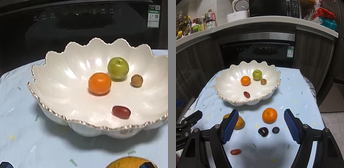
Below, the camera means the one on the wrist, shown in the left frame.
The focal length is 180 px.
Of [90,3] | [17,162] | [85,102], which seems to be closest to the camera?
[17,162]

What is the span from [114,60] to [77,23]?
0.255 meters

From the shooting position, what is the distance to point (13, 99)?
37.1 centimetres

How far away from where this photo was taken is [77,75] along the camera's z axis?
412 millimetres

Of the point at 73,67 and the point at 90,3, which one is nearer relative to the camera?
the point at 73,67

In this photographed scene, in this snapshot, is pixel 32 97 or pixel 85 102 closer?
pixel 85 102

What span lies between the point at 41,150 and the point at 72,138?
5.3cm

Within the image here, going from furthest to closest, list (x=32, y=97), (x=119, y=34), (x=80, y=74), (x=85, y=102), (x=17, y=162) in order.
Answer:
1. (x=119, y=34)
2. (x=80, y=74)
3. (x=32, y=97)
4. (x=85, y=102)
5. (x=17, y=162)

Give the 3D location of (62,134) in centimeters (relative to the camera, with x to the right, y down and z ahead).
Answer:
(-3.5, 8.3, 29.2)

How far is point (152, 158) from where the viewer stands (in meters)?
0.242

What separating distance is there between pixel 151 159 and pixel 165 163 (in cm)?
2.3

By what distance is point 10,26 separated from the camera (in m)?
0.555

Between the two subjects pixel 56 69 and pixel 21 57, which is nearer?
pixel 56 69

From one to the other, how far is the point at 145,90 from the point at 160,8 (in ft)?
1.176

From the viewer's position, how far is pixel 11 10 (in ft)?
1.720

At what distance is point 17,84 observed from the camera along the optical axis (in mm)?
419

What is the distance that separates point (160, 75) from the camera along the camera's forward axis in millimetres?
361

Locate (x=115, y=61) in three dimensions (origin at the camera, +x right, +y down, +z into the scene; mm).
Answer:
(65, -48, 381)

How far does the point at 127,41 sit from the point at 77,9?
0.204 m

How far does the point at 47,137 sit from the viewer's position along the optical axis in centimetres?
28.7

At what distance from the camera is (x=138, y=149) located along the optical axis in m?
0.260

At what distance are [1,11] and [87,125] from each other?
19.73 inches

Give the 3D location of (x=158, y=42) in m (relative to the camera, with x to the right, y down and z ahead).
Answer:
(0.274, -0.159, 0.624)
